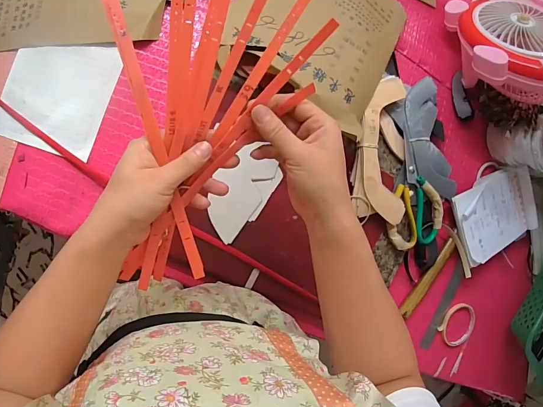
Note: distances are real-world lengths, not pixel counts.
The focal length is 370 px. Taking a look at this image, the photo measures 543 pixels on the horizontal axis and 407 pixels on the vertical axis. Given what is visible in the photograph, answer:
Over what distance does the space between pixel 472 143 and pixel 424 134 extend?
0.153 metres

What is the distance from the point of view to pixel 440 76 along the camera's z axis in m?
0.612

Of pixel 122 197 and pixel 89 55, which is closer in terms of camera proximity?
pixel 122 197

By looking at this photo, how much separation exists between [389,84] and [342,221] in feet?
1.085

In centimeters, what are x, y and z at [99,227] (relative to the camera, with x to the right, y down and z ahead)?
(-13.4, 1.8, 26.4)

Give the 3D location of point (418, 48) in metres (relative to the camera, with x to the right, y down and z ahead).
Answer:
(0.284, -0.283, 0.599)

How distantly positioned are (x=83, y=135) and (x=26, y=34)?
0.700ft

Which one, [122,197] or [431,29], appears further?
[431,29]

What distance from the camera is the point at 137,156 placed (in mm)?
289

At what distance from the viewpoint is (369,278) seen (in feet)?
1.044

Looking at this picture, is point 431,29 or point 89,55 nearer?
point 89,55

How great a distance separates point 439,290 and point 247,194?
404 mm

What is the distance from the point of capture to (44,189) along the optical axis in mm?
481

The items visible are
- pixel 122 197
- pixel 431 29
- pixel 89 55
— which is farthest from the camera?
pixel 431 29

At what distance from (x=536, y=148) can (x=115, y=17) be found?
25.69 inches

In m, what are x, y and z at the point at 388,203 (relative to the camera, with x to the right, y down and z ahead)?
(0.177, -0.001, 0.534)

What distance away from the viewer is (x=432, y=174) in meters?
0.552

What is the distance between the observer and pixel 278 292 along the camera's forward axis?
53.6cm

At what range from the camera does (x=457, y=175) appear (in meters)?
0.629

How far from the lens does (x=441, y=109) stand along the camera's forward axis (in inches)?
24.28

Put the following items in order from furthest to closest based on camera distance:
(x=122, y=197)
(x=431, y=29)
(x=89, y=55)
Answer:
(x=431, y=29)
(x=89, y=55)
(x=122, y=197)

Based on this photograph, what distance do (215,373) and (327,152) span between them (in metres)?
0.196

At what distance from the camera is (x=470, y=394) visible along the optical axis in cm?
146.3
